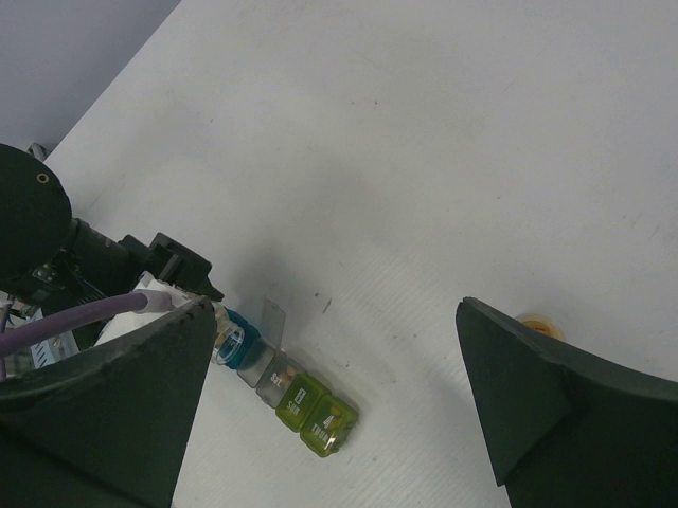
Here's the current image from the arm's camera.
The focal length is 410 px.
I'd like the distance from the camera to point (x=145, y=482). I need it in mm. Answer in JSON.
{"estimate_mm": 96}
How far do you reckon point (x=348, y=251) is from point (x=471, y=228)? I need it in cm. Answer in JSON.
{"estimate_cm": 11.2}
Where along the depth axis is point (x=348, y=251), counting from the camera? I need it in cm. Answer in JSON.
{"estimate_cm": 38.3}
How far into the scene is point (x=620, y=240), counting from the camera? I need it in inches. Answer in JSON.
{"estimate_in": 11.3}
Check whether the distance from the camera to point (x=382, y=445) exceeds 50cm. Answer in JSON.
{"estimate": false}
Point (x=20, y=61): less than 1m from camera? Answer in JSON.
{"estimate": true}
